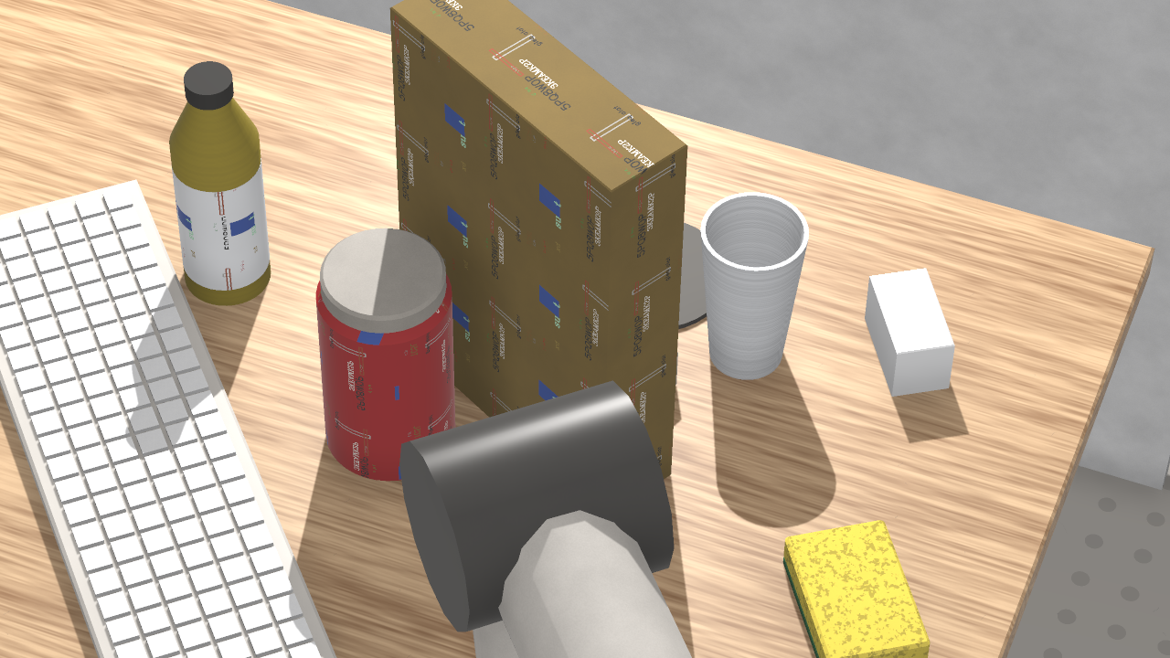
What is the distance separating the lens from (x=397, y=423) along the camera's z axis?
1.991 m

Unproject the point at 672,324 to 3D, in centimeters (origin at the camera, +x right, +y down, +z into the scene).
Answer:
(5.1, -0.2, 193.4)

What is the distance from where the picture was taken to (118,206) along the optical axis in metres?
2.170

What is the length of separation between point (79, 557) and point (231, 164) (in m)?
0.263

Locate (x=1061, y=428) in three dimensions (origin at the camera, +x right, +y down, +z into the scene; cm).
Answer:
(30.1, 6.3, 207.4)

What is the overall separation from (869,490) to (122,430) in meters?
0.466

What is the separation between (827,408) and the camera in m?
2.082

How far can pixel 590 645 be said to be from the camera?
1.499 meters

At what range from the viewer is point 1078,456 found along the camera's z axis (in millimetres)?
2069

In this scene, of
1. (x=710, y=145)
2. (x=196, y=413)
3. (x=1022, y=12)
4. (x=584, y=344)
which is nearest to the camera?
(x=584, y=344)

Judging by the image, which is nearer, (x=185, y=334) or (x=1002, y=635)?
(x=1002, y=635)

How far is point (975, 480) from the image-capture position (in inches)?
80.52

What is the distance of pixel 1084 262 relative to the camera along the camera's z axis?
2170 millimetres

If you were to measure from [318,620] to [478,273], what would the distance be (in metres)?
0.230

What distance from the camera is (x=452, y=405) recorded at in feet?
6.651

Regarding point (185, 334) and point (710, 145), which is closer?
point (185, 334)

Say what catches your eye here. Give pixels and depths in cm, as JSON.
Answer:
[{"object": "jar", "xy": [384, 348], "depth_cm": 193.9}, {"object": "keyboard", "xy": [140, 442], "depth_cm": 203.5}]

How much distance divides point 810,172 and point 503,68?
0.411 m
